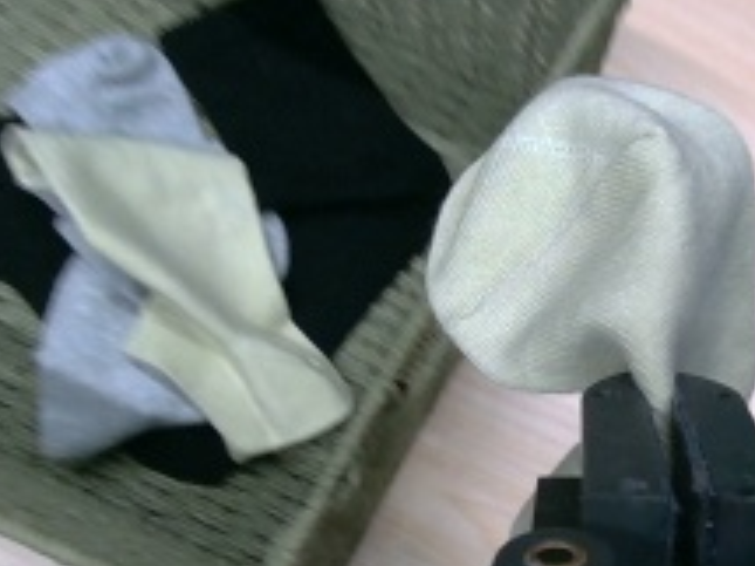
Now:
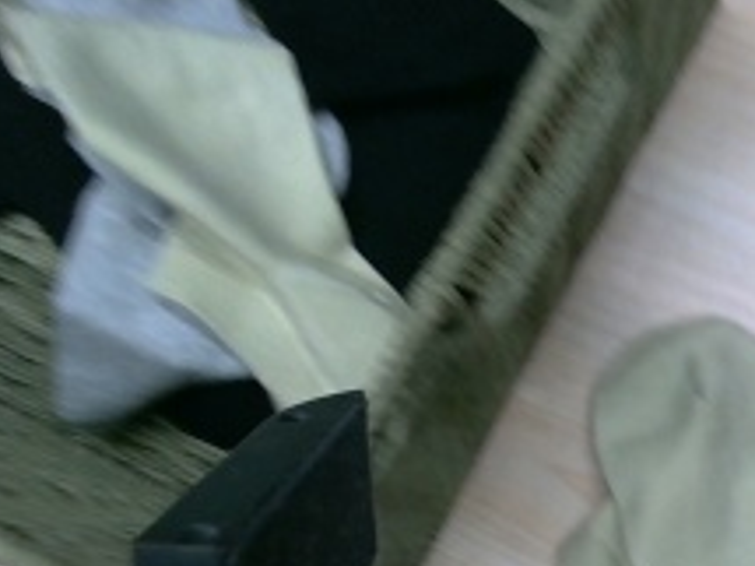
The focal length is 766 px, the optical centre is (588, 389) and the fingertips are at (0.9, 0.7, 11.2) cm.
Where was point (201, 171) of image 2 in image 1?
[175, 261]
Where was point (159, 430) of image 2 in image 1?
[120, 464]
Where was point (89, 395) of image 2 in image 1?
[68, 436]
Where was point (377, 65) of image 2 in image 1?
[314, 177]
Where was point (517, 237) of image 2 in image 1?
[435, 346]
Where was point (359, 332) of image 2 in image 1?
[300, 391]
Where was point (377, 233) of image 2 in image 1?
[311, 311]
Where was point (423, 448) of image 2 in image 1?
[360, 484]
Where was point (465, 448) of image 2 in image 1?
[382, 482]
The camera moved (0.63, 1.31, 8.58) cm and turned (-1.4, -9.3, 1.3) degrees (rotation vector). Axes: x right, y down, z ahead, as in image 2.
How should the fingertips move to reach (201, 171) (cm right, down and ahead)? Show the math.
Same point in image 1: (175, 261)
Lens distortion: small
With the camera's turn undone = (175, 261) rotated by (1.4, 9.3, -1.3) degrees = (320, 259)
Parallax in x = 320 − 201 = 119 px
Pixels from centre = 320 − 588 = -268 px
Depth = (focal length × move right − pixels from centre × move ahead) / parallax = (766 × 0.63 − (-268) × 8.58) / 119 = (482.58 − (-2299.44)) / 119 = 2782.02 / 119 = 23.4 cm
Right of the camera = (x − centre x) × depth / focal length = (201 − 588) × 23.4 / 766 = -11.8 cm
Down from the camera = (y − centre y) × depth / focal length = (171 − 389) × 23.4 / 766 = -6.7 cm
From the fingertips = (right, down, depth) − fingertips = (-11.8, -6.7, 23.4) − (0.9, 0.7, 11.2) = (-12.7, -7.4, 12.2) cm
Is that point where the fingertips would close? no
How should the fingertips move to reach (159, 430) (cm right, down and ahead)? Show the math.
Same point in image 1: (120, 464)
Lens distortion: small
With the camera's turn undone = (120, 464) rotated by (1.4, 9.3, -1.3) degrees = (279, 448)
Parallax in x = 279 − 159 = 120 px
Pixels from centre = 279 − 588 = -309 px
Depth = (focal length × move right − pixels from centre × move ahead) / parallax = (766 × 0.63 − (-309) × 8.58) / 120 = (482.58 − (-2651.22)) / 120 = 3133.8 / 120 = 26.1 cm
Right of the camera = (x − centre x) × depth / focal length = (159 − 588) × 26.1 / 766 = -14.6 cm
Down from the camera = (y − centre y) × depth / focal length = (430 − 389) × 26.1 / 766 = 1.4 cm
From the fingertips = (right, down, depth) − fingertips = (-14.6, 1.4, 26.1) − (0.9, 0.7, 11.2) = (-15.5, 0.7, 14.9) cm
Is that point where the fingertips would close? no
